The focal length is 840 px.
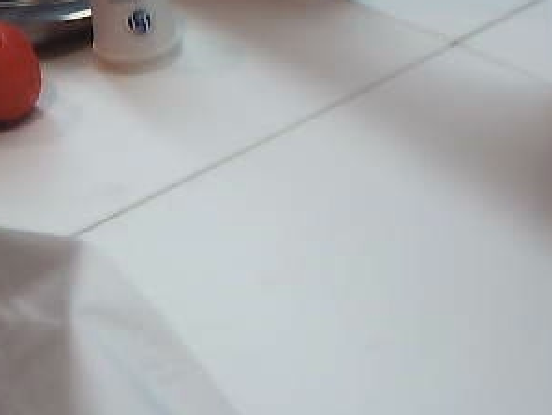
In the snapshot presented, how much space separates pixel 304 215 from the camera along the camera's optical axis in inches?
20.47

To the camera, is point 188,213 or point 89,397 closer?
point 89,397

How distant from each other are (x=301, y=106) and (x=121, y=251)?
0.624ft

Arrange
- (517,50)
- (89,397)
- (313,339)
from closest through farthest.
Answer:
(89,397), (313,339), (517,50)

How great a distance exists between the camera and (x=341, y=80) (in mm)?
649

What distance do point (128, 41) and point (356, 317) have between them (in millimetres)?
339

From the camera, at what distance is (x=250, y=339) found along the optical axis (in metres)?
0.440

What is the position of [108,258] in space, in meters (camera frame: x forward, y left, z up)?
(0.503, 0.101, -0.031)

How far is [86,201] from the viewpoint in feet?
1.809

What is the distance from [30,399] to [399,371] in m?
0.313

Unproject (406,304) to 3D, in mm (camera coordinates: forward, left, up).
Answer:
(451, -70, -52)

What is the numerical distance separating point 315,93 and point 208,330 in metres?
0.251

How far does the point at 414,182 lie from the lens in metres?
0.537

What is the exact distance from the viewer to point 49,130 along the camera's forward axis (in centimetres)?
62.7

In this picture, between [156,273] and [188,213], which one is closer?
[156,273]

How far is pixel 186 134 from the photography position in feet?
1.991

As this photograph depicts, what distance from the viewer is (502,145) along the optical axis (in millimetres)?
562

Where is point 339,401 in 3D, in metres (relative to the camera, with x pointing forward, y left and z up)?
(0.404, -0.031, -0.093)

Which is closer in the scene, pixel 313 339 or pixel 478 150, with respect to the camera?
pixel 313 339

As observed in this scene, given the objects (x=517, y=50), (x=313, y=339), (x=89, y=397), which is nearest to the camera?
(x=89, y=397)

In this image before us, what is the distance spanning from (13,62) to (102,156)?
0.317ft

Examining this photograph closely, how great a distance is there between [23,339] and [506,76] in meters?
0.555

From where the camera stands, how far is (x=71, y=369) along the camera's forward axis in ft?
0.391
